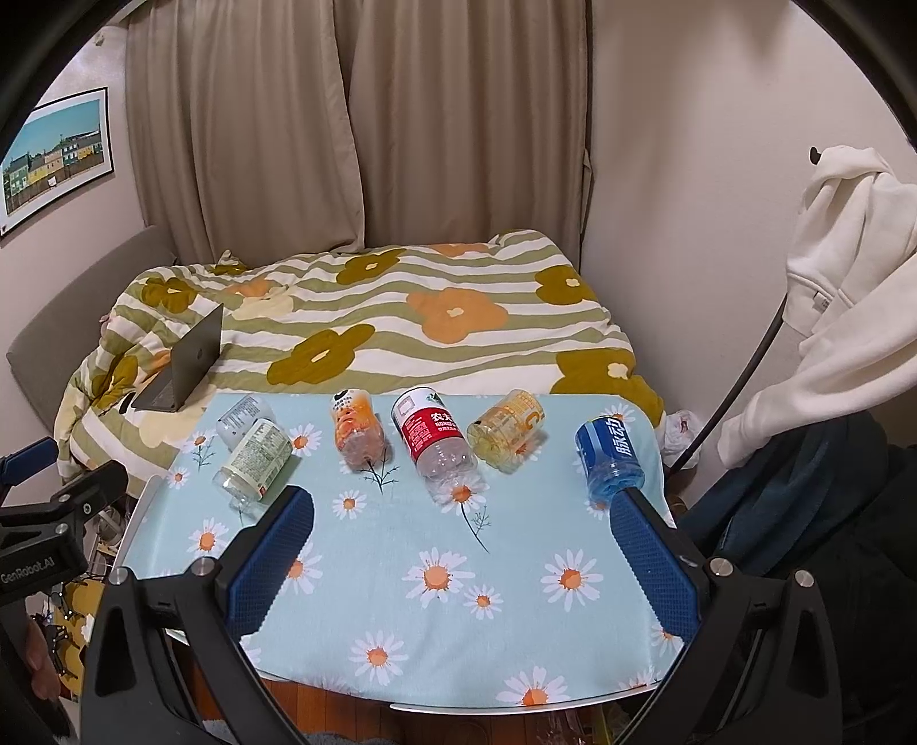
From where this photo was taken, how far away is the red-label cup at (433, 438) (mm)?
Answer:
372
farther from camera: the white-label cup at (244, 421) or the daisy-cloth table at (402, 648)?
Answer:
white-label cup
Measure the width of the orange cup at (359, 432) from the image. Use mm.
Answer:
58
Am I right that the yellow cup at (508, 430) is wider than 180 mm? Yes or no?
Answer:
No.
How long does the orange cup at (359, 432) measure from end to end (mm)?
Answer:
102
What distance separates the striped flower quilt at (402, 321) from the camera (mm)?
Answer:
935
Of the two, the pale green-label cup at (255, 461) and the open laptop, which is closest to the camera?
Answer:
pale green-label cup
